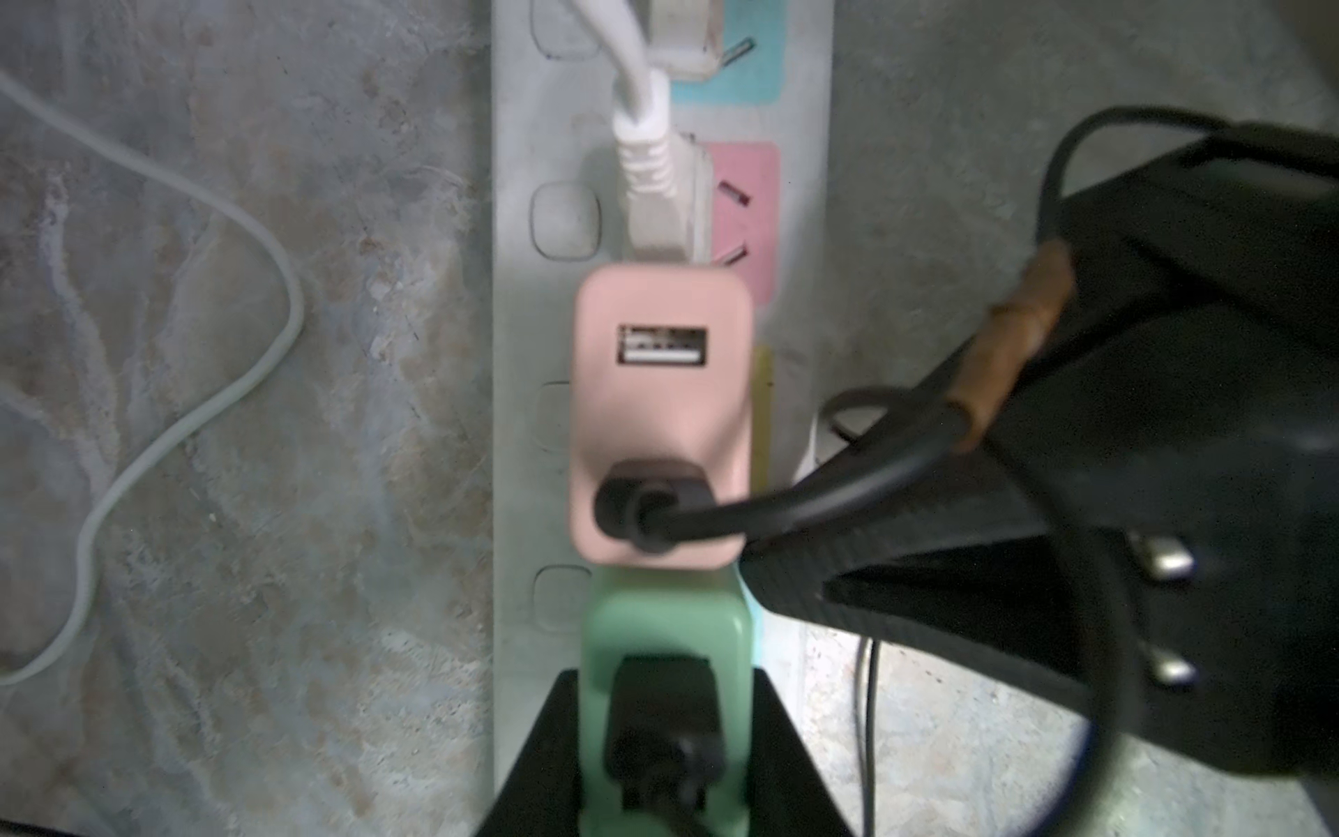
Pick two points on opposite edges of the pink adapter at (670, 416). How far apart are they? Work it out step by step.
Actual size ~ 2.8 cm
Edges: (571, 414), (751, 418)
Size in the image = sqrt((751 - 571)**2 + (418 - 414)**2) = 180 px
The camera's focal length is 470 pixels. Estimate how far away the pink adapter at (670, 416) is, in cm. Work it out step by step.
Distance from the camera = focal length * actual size / size in the image = 470 * 2.8 / 180 = 7.3 cm
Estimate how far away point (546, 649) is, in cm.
12.7
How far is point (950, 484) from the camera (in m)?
0.072
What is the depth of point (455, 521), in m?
0.143
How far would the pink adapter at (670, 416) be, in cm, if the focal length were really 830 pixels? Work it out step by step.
Distance from the camera = focal length * actual size / size in the image = 830 * 2.8 / 180 = 12.9 cm
